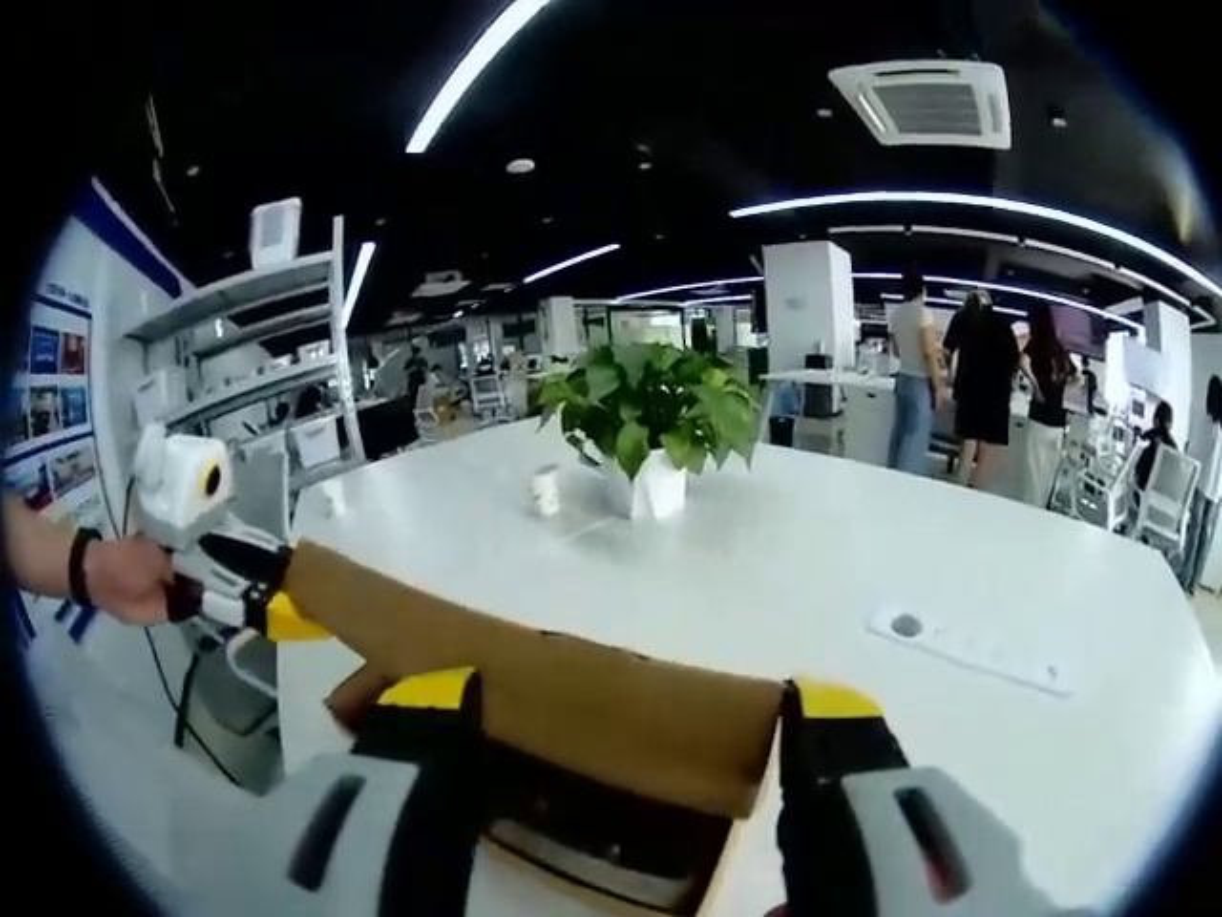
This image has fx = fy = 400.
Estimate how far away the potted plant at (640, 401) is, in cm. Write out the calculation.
Real size ~ 22.5 cm
Edge pixels: (603, 347), (688, 471)
Apparent size = sqrt((688 - 603)**2 + (471 - 347)**2) = 150 px
Depth = focal length * real size / apparent size = 400 * 22.5 / 150 = 60.0 cm
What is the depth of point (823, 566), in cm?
49.9
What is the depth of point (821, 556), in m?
0.52
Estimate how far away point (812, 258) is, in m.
4.38
